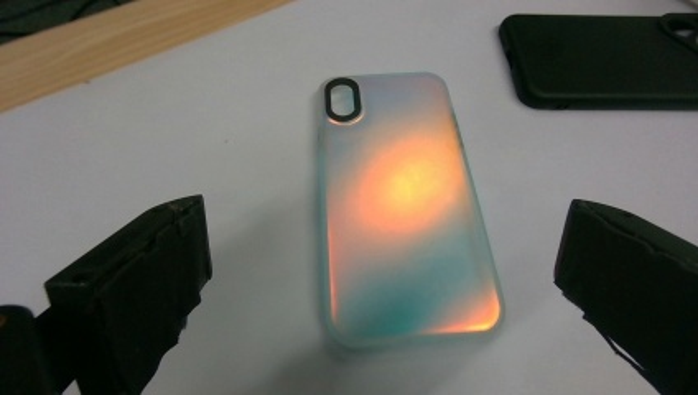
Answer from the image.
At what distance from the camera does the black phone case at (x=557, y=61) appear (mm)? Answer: 214 millimetres
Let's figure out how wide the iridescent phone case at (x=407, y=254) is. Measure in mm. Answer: 78 millimetres
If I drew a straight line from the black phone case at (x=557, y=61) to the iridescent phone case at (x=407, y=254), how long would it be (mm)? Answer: 154 millimetres
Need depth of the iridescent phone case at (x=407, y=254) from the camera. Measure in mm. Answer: 166 millimetres
